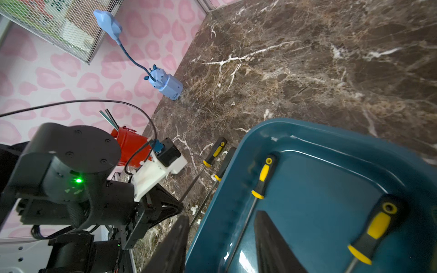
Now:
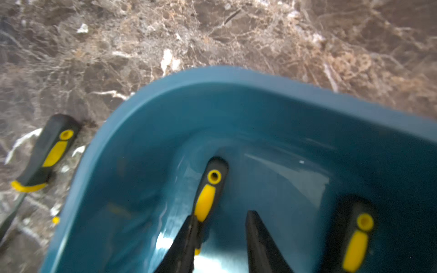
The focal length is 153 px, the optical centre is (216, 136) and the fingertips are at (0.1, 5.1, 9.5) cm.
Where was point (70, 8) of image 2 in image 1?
[229, 96]
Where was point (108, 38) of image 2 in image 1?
[242, 106]
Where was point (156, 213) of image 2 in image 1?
[254, 180]
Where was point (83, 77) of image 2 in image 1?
[230, 122]
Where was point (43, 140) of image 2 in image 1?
[213, 147]
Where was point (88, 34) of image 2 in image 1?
[234, 105]
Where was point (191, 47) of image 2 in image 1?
[279, 107]
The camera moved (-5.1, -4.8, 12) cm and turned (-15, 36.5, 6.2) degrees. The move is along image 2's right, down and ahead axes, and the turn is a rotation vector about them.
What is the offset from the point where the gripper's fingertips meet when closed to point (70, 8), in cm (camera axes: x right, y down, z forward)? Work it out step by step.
Match in image 1: (229, 96)
Lens distortion: small
Without the rotation = (229, 96) rotated by (15, -36.5, -6.2) degrees = (106, 39)
Shift in x = 106 - 70 = 36 px
Pixels from centre = 106 - 216 = -110 px
Depth = (focal length × move right - pixels from centre × move ahead) / shift = (153 × (-5.1) - (-110) × 12) / 36 = (-780.3 - (-1320)) / 36 = 539.7 / 36 = 15.0 cm
Right of the camera ≈ -14.4 cm
Down from the camera ≈ -11.8 cm
From the fingertips = (right, down, depth) - fingertips = (-14.4, -11.8, 15.0) - (0.1, 5.1, 9.5) = (-14.5, -16.9, 5.5) cm
Between the fingers? no
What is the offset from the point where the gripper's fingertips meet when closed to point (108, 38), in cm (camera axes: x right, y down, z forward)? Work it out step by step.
Match in image 1: (242, 106)
Lens distortion: small
Without the rotation = (242, 106) rotated by (15, -36.5, -6.2) degrees = (128, 56)
Shift in x = 128 - 108 = 20 px
Pixels from centre = 128 - 216 = -88 px
Depth = (focal length × move right - pixels from centre × move ahead) / shift = (153 × (-5.1) - (-88) × 12) / 20 = (-780.3 - (-1056)) / 20 = 275.7 / 20 = 13.8 cm
Right of the camera ≈ -9.9 cm
Down from the camera ≈ -8.3 cm
From the fingertips = (right, down, depth) - fingertips = (-9.9, -8.3, 13.8) - (0.1, 5.1, 9.5) = (-10.0, -13.4, 4.3) cm
Between the fingers? no
